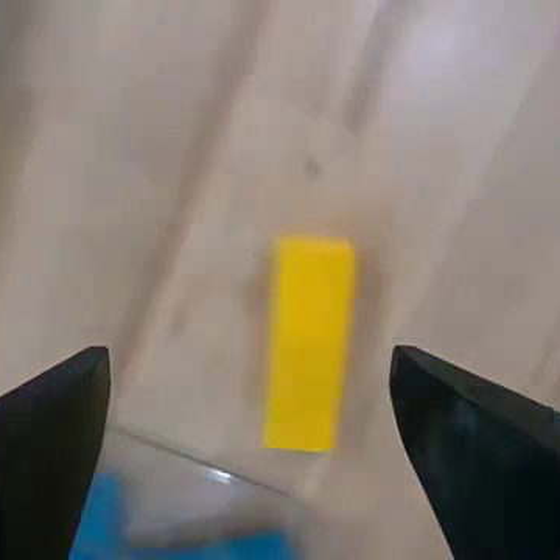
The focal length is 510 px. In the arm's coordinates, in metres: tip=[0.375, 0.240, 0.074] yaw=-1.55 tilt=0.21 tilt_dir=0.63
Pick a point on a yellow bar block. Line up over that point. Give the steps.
Yellow bar block: at (311, 338)
Spot straight below the gripper: (262, 297)
Gap right in the image: about 0.018 m
Gap up in the image: about -0.010 m
Image right, in the arm's axes = (cos(yaw), sin(yaw)) = (cos(-1.55), sin(-1.55)) = (0.021, -1.000)
Image up, in the arm's axes = (-sin(yaw), cos(yaw)) = (1.000, 0.021)
Move = gap right * image right + gap up * image up = 0.018 * (0.021, -1.000) + (-0.010) * (1.000, 0.021) = (-0.010, -0.018) m
New position = tip + move = (0.375, 0.240) + (-0.010, -0.018) = (0.365, 0.222) m
Length of the move = sqrt((-0.010)^2 + (-0.018)^2) = 0.021 m
Lined up to begin with (within 0.02 m)? 0.021 >= 0.02, so no
